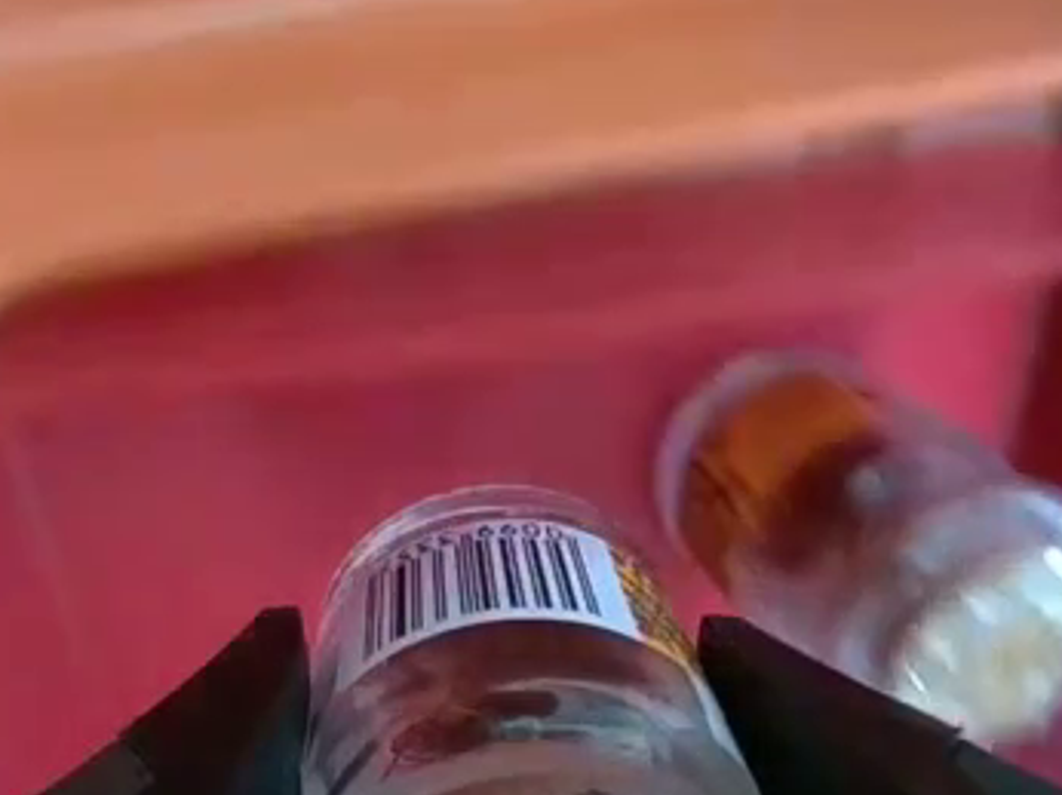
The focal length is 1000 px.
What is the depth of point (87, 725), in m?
0.170
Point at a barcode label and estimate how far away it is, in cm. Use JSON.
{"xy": [495, 572], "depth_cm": 9.2}
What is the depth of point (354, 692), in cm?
8.6
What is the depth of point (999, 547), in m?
0.119
